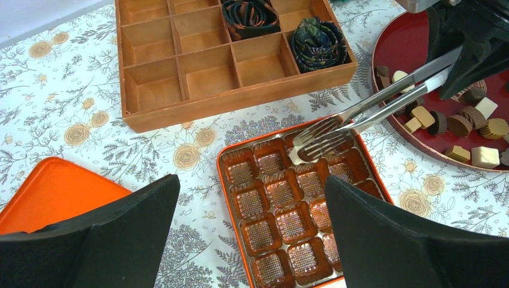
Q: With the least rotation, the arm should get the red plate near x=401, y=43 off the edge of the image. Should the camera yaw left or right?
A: left
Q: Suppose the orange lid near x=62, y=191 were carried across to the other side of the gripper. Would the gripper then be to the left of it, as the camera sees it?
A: yes
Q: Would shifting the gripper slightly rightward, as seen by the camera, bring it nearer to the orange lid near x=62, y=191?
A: no
